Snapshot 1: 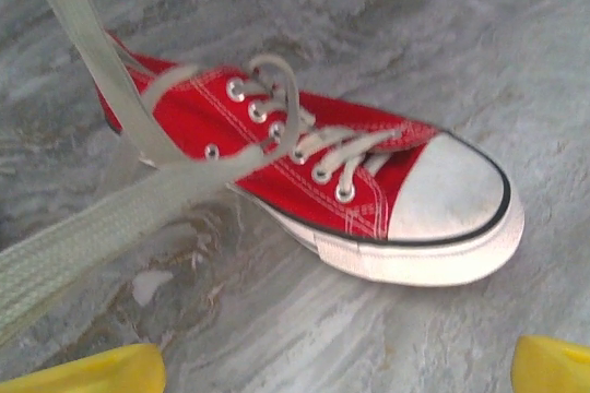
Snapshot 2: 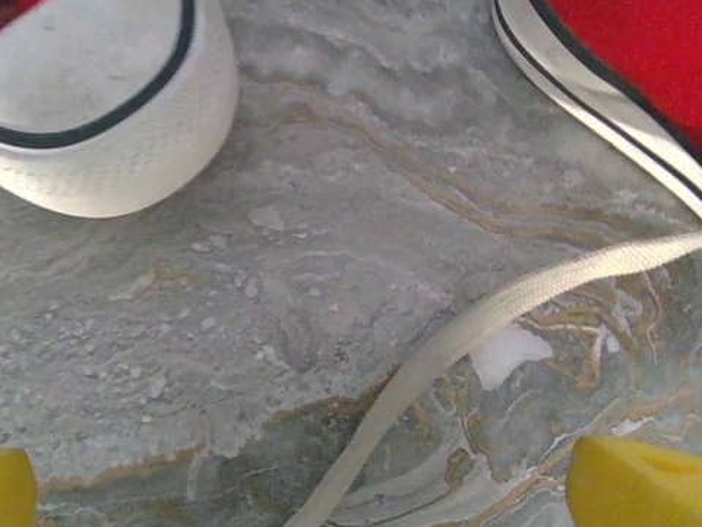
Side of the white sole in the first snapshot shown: right.
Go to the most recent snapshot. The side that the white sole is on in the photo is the right.
